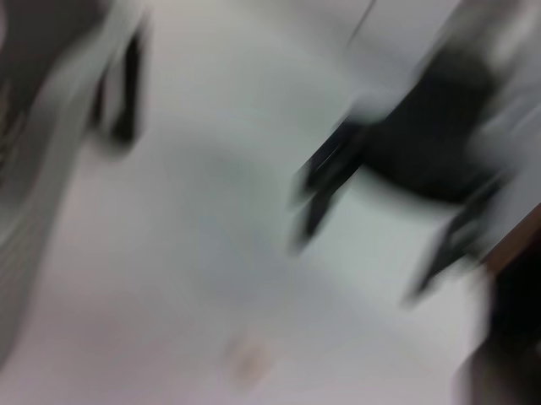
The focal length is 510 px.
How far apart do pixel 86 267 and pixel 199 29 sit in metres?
0.297

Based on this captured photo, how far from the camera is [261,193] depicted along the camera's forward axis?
1.383 feet

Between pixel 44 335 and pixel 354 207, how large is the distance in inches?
10.62

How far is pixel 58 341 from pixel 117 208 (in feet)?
0.333

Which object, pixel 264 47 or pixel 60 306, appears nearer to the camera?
pixel 60 306

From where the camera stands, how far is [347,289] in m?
0.395

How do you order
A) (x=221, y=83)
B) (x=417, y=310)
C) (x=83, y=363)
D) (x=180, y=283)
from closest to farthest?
(x=83, y=363), (x=180, y=283), (x=417, y=310), (x=221, y=83)

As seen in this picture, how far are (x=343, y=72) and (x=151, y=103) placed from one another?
0.245 m

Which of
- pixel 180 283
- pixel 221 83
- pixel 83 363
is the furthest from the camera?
pixel 221 83

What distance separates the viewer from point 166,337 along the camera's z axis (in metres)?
0.317

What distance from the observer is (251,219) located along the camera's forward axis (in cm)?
40.0

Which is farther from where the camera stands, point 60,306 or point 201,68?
point 201,68

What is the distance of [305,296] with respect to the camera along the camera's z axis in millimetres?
376

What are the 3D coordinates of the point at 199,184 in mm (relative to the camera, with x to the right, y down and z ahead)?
(-52, -17, 402)

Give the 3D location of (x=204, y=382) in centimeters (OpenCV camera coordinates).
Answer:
(-3.6, 10.6, 30.9)

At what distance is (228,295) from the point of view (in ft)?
1.153

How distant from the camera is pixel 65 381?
280 millimetres

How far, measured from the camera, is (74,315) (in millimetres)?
304

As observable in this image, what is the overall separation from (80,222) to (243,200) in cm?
12.6

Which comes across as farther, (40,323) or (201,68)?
(201,68)

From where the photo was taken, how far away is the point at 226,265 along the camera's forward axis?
36.6 cm

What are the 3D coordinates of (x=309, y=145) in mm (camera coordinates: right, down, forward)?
(42, -56, 481)

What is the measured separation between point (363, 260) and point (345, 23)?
1.184 feet
